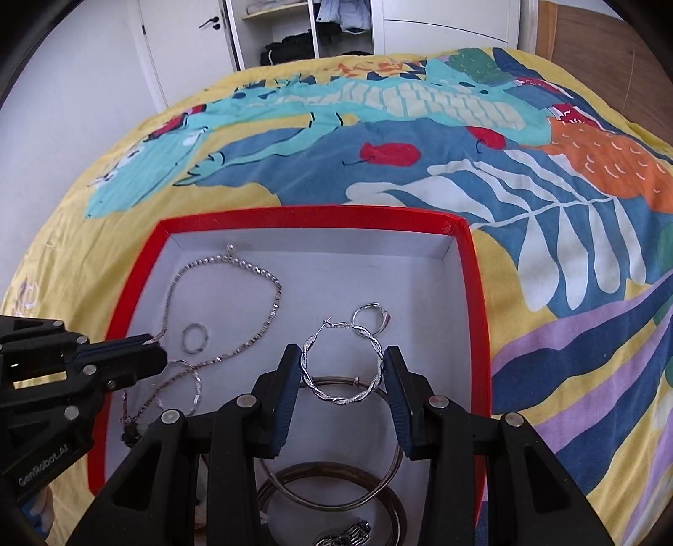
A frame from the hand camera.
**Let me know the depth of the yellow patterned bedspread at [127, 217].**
Roughly 23.8 cm

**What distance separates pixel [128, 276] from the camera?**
Roughly 13.0 cm

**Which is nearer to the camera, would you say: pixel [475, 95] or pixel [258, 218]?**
Pixel [258, 218]

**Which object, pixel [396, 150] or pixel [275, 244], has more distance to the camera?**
Pixel [396, 150]

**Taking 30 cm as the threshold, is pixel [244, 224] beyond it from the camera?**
No

